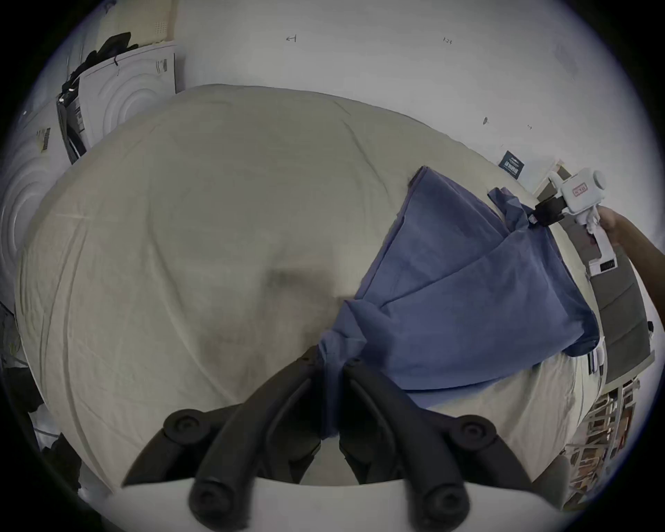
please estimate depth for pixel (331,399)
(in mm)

That's 86 mm.

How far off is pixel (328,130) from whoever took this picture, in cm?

30 cm from the camera.

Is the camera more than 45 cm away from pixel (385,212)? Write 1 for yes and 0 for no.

0

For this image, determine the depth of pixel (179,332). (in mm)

98 mm.

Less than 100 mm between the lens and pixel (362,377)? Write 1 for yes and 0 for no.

1

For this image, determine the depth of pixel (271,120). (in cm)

About 29 cm from the camera.

